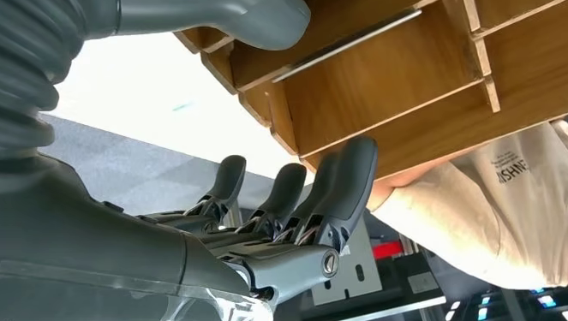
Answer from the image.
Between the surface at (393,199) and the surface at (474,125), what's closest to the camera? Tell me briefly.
It's the surface at (474,125).

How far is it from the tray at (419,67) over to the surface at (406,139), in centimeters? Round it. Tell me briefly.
They're about 4 cm apart.

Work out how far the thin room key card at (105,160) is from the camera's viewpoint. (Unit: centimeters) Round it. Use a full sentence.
I'd need a view that shows the thin room key card, and this one doesn't.

